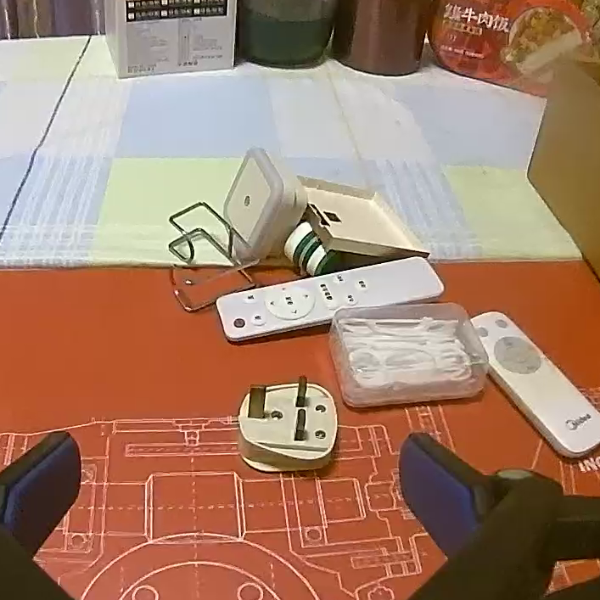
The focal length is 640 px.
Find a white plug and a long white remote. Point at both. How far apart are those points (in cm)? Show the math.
White plug: pixel (288, 428), depth ≈ 31.6 cm
Long white remote: pixel (327, 299), depth ≈ 39.7 cm
Offset across the image ≈ 7.1 cm
Depth offset = 39.7 - 31.6 = 8.1 cm
Distance = √(offset across the image² + depth offset²) = √(7.1² + 8.1²) = 10.8 cm
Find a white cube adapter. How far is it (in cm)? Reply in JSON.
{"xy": [259, 199], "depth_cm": 41.8}
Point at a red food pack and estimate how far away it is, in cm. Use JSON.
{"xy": [509, 30], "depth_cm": 66.8}
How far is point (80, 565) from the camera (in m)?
0.27
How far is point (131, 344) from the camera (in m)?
0.38
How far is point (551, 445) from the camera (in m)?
0.33
